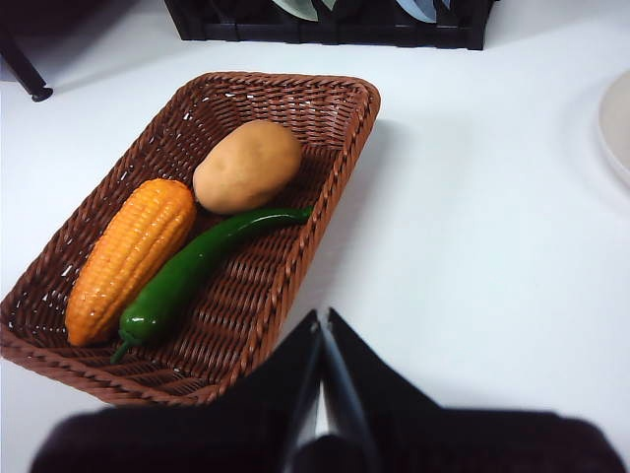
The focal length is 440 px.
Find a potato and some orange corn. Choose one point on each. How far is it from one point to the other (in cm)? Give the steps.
Potato: at (252, 163), depth ~ 32.7 cm
Orange corn: at (150, 229), depth ~ 32.5 cm
Offset in the image plane ~ 8.9 cm
Depth offset = 32.7 - 32.5 = 0.2 cm
Straight-line distance = sqrt(offset in the image plane**2 + depth offset**2) = sqrt(8.9**2 + 0.2**2) = 8.9 cm
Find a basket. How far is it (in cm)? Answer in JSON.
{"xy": [226, 335], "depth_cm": 30.5}
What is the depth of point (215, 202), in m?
0.34
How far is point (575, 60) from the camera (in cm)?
44.6
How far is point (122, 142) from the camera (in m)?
0.51
